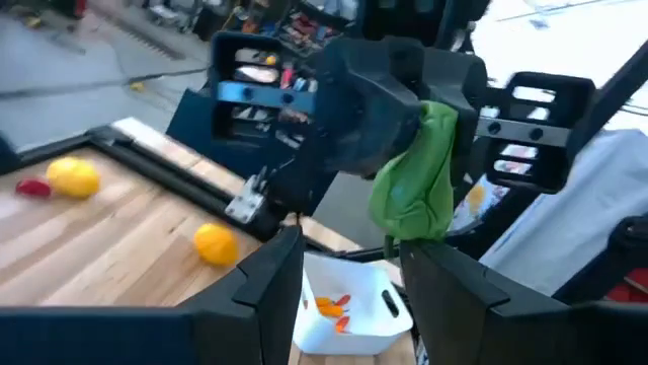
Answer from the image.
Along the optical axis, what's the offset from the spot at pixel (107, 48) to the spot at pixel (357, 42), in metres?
-3.23 m

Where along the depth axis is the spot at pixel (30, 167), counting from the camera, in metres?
0.49 m

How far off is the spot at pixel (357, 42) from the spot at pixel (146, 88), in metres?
3.55 m

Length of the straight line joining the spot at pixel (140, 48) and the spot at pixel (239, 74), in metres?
4.56 m

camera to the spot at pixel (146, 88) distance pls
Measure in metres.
3.12 m

